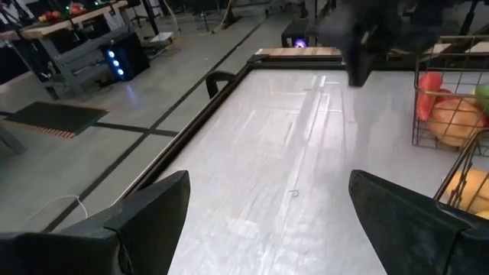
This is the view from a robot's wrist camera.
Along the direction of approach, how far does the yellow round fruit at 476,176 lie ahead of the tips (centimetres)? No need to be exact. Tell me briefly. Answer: 19 centimeters along the approach axis.
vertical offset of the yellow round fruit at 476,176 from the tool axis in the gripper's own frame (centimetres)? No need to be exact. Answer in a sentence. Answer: It's 10 centimeters down in the gripper's frame.
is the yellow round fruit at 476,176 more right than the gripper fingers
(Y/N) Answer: Y
